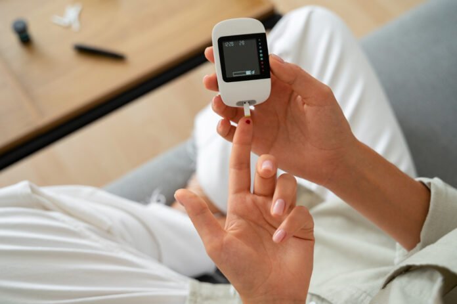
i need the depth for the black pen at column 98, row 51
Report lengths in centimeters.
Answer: 142.2 cm.
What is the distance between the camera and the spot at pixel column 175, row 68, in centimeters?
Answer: 144.1 cm.
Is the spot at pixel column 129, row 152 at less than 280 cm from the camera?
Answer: Yes.
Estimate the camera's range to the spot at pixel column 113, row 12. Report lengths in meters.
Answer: 1.477 m.
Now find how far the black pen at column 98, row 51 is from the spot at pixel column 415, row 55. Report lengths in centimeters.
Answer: 69.1 cm.
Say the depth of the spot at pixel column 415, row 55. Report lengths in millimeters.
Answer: 1479 mm.
